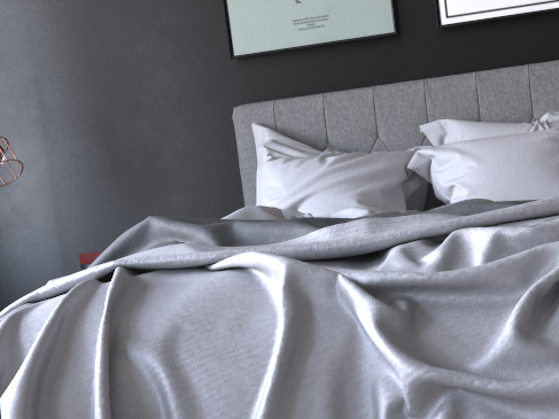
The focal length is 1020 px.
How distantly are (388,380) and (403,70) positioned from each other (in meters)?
2.95

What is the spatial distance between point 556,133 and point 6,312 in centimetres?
231

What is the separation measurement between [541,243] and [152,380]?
86 centimetres

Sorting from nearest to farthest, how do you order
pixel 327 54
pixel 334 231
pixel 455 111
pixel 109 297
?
pixel 109 297 < pixel 334 231 < pixel 455 111 < pixel 327 54

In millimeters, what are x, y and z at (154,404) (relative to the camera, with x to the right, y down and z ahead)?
(-256, 399, 2086)

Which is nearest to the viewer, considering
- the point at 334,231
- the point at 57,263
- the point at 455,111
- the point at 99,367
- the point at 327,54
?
the point at 99,367

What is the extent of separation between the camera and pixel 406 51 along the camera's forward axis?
4726 mm

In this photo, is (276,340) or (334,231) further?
(334,231)

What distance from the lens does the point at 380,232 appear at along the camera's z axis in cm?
248

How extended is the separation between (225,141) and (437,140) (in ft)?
3.48

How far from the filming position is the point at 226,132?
494 cm

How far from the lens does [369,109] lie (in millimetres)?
4606

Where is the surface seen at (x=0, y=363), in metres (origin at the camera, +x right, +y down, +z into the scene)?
(-0.60, 0.33, 2.22)

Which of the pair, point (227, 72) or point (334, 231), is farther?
point (227, 72)

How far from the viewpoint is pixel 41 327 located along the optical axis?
232 centimetres

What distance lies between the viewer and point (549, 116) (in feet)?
14.3

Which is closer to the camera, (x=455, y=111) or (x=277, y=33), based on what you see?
(x=455, y=111)

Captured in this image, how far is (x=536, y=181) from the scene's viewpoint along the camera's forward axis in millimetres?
3827

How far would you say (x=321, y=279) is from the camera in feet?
6.96

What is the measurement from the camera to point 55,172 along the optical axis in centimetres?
516

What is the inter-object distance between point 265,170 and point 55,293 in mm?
1874

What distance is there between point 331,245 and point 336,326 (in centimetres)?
32

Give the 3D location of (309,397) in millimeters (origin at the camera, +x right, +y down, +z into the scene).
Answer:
(58, 373, 2000)
